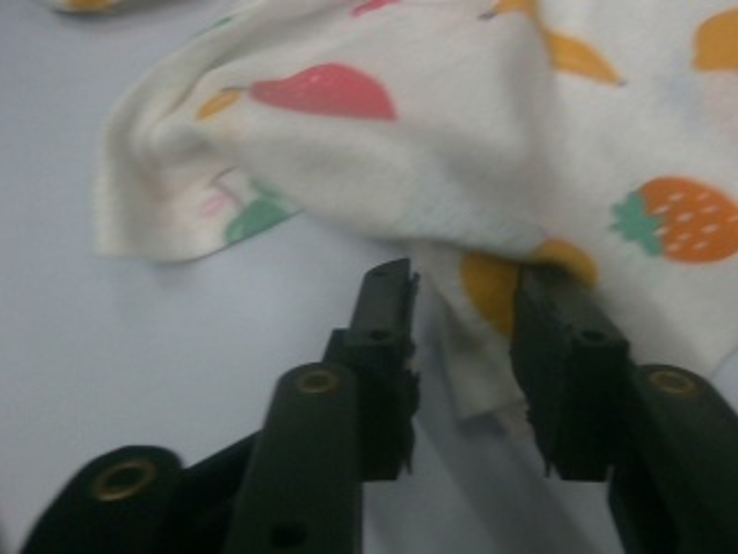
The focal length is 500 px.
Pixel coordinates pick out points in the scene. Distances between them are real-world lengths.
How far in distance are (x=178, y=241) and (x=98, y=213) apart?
0.063 ft

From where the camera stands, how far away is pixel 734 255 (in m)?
0.113

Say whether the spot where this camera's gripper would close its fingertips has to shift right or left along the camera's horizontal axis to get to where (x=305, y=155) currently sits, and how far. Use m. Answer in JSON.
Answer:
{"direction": "left", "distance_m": 0.031}

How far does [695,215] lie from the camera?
4.59 inches

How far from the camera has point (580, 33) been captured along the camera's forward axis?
0.446ft

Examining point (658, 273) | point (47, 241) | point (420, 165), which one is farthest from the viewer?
point (47, 241)

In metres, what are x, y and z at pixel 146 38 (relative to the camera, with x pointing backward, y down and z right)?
(-0.159, -0.073, -0.067)

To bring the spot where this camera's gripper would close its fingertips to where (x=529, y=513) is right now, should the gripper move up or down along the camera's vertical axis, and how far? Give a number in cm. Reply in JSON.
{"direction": "down", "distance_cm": 4.4}

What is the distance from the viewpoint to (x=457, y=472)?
10.9 cm

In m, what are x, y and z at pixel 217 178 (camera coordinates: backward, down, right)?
(-0.138, -0.026, -0.040)

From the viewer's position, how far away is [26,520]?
0.120 meters

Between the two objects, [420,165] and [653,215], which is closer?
[420,165]

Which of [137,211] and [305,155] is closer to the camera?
[305,155]

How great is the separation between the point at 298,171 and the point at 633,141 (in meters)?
0.089

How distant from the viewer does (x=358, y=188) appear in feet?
0.298

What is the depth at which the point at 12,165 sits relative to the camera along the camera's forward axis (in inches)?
5.99

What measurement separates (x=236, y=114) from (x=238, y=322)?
0.049 metres

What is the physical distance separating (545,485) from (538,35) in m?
0.113

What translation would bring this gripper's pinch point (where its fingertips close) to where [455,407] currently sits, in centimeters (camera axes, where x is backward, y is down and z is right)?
(-0.2, 2.3, 0.1)

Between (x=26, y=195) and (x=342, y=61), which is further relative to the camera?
(x=26, y=195)

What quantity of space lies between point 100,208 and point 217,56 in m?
0.053

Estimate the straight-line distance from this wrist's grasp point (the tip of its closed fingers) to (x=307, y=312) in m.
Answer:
0.037

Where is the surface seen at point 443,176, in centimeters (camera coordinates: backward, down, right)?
(-8.5, -1.7, 1.3)

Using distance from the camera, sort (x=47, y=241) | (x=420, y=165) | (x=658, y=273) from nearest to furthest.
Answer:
(x=420, y=165) → (x=658, y=273) → (x=47, y=241)

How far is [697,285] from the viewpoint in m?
0.113

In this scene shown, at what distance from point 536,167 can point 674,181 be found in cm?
4.8

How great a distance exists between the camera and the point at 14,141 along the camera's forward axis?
15.5 cm
